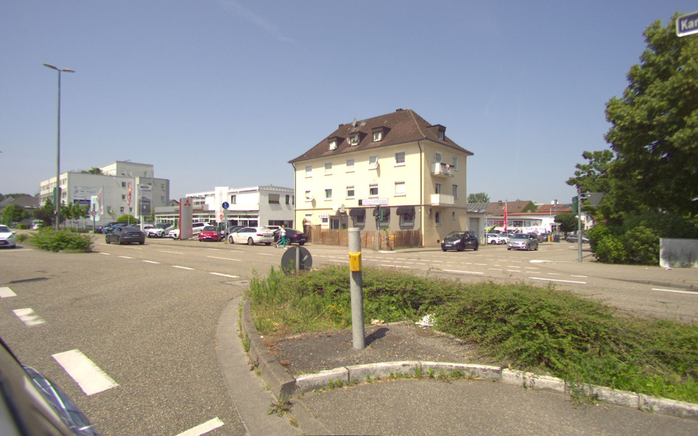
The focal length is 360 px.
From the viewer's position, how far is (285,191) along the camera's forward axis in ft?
176

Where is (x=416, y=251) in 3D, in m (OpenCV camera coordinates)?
(6.09, 2.84, 30.48)

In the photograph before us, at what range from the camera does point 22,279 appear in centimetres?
1000

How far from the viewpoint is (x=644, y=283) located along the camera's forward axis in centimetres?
1094

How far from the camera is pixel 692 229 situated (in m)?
13.7

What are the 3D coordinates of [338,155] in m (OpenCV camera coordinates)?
(-0.59, -6.49, 39.54)

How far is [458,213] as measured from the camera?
38.1 metres

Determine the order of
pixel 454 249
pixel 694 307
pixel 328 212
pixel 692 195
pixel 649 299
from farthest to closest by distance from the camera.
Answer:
pixel 328 212
pixel 454 249
pixel 692 195
pixel 649 299
pixel 694 307

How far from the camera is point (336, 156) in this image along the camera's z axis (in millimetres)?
40019

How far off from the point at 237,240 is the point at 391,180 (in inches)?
609

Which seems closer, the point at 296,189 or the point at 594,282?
the point at 594,282

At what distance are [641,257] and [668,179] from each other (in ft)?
11.4

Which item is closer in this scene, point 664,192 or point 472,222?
point 664,192

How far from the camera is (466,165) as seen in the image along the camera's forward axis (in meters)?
39.6

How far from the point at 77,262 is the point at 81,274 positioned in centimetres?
441

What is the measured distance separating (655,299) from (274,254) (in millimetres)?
18404

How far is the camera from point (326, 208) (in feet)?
136

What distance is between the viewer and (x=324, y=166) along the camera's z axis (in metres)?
42.0

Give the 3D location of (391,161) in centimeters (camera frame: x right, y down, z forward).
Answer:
(470, -530, 3545)

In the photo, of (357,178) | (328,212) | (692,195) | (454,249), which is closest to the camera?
(692,195)

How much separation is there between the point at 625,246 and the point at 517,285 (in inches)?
331

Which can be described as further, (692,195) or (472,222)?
(472,222)

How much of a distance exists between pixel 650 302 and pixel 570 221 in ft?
258
